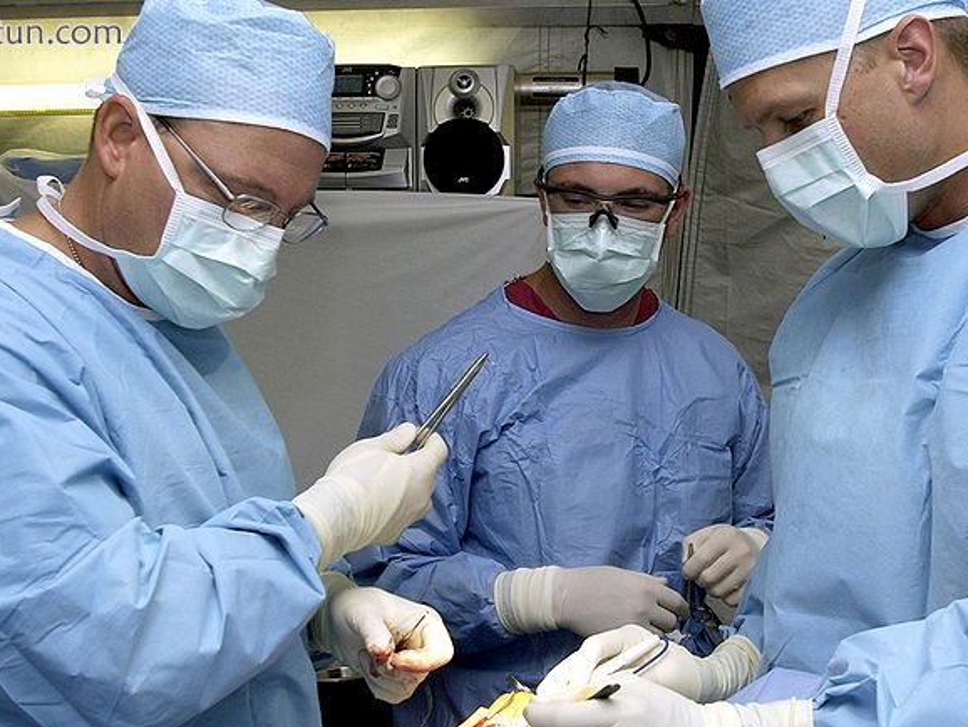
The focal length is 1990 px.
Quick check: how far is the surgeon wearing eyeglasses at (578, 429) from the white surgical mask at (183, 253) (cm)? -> 65.9 centimetres
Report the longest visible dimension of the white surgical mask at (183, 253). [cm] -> 19.8 centimetres
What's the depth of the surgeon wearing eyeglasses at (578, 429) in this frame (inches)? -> 84.5 inches
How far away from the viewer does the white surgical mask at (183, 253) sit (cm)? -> 158.4 centimetres
